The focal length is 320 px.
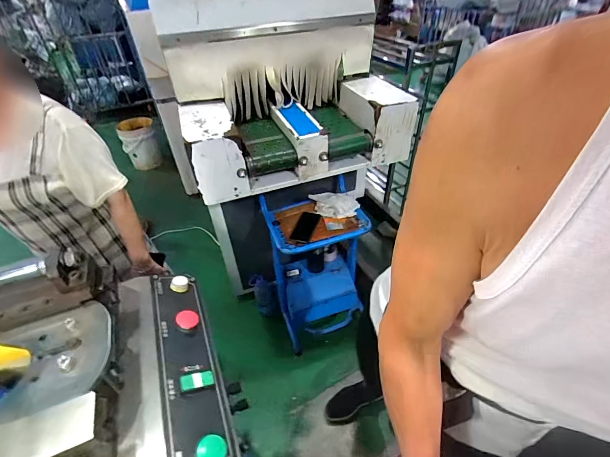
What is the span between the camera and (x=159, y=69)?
2.150 m

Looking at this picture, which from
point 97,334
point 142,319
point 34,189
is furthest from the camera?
point 34,189

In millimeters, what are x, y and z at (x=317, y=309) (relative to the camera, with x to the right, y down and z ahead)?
(58, 374, 1497)

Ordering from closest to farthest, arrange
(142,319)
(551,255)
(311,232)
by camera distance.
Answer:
(551,255) < (142,319) < (311,232)

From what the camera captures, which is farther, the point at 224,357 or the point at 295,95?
the point at 224,357

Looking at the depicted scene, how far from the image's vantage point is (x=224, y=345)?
1.472 m

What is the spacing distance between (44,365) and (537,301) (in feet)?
1.866

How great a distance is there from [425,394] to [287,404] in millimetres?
1074

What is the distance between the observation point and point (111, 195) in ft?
2.936

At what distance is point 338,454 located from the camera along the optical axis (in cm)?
116.1

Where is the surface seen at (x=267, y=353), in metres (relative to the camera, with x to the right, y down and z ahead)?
(-0.176, 0.578, 1.500)

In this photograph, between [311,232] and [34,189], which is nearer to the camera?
[34,189]

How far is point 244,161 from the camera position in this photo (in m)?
0.929

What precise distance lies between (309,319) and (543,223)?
4.507 feet

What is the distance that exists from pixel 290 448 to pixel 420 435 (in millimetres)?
997

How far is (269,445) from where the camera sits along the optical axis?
1212 millimetres

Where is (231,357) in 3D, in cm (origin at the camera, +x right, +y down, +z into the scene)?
(-32.8, 57.9, 145.0)

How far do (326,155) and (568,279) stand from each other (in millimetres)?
868

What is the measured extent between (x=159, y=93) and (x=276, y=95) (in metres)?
1.248

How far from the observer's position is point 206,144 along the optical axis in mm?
865

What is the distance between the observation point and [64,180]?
0.802m

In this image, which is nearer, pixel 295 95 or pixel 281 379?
pixel 295 95

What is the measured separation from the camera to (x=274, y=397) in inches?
53.39
